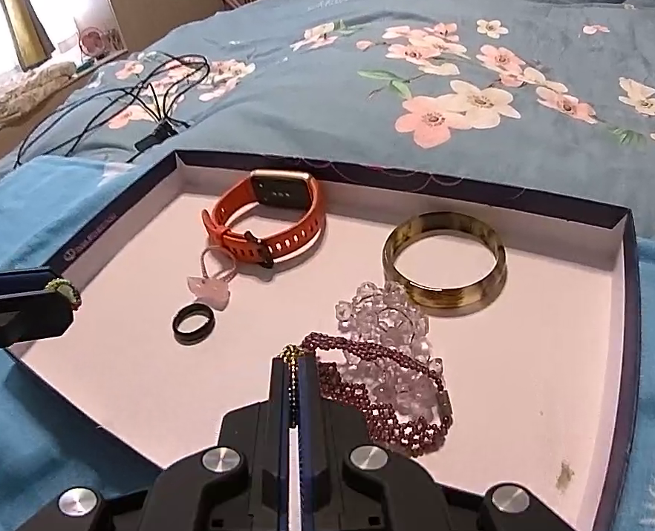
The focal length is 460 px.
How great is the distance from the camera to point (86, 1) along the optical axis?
197.8cm

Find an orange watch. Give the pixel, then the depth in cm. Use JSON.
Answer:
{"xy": [269, 217], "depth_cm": 27.7}

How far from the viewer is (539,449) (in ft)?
0.484

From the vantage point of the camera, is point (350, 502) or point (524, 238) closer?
point (350, 502)

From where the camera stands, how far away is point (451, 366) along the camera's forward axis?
0.182 meters

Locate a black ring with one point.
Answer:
(194, 324)

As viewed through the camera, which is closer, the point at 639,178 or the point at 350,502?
the point at 350,502

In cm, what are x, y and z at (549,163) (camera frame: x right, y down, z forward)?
(20.9, -9.4, 38.4)

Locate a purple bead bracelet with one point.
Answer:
[381,391]

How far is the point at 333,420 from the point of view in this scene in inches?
3.75

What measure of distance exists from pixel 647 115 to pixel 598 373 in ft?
1.738

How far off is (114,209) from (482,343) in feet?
0.774

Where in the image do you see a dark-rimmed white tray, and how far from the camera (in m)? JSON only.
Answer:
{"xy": [630, 280], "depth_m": 0.166}

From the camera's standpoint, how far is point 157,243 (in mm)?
281

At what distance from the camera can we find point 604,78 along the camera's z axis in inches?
23.17

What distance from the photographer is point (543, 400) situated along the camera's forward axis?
162 mm

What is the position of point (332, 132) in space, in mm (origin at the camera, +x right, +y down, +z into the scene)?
(6, -139, 464)

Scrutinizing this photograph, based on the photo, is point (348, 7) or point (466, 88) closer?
point (466, 88)

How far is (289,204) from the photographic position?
0.897 ft

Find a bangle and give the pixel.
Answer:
(444, 260)

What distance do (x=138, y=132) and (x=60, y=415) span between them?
0.627 m

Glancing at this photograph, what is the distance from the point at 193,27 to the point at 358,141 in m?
0.994
